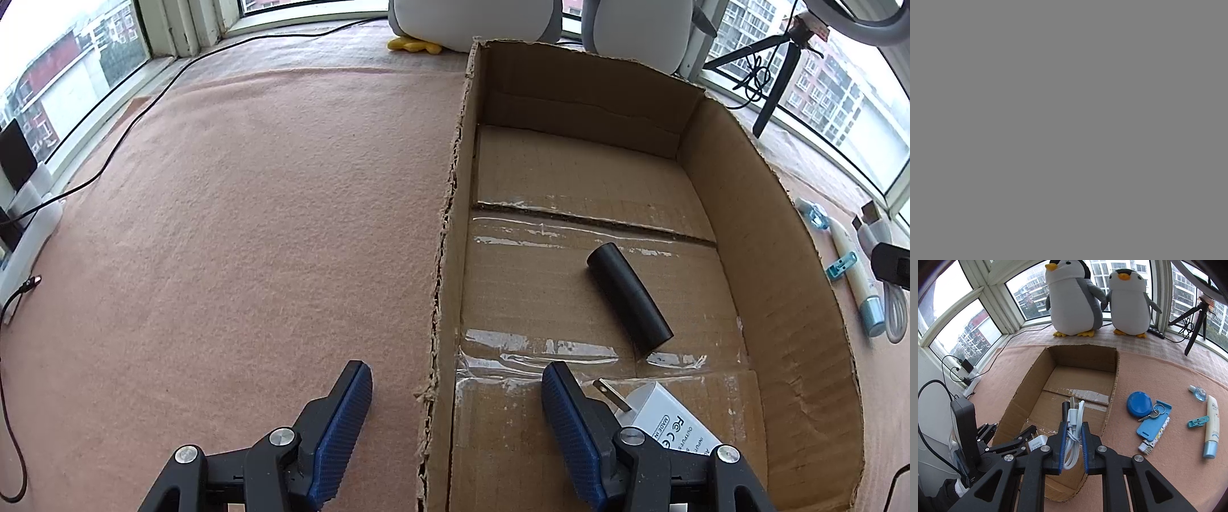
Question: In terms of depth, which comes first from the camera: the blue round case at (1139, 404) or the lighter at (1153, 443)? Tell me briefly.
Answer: the lighter

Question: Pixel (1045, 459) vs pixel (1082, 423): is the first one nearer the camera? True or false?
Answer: True

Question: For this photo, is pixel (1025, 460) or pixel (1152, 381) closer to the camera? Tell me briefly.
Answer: Pixel (1025, 460) is closer.

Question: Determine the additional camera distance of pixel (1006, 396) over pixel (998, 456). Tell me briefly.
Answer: That's about 18.2 cm.

